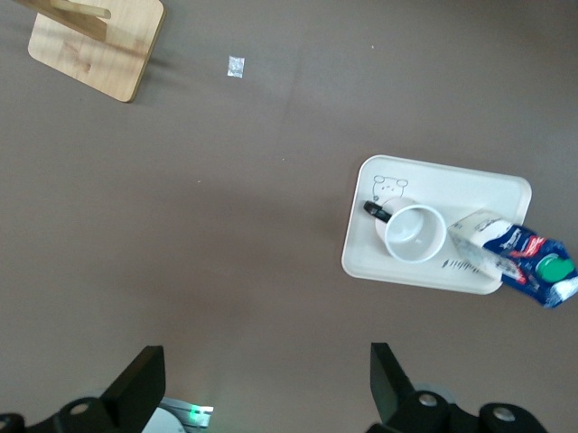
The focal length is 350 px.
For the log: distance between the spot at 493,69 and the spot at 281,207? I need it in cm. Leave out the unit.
40.8
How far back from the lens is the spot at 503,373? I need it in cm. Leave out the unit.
69.6
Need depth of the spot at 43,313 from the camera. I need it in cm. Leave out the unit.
63.7
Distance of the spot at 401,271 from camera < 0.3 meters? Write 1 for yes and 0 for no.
0
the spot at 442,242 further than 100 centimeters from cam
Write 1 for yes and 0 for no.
0
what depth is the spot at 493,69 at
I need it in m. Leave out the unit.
0.556
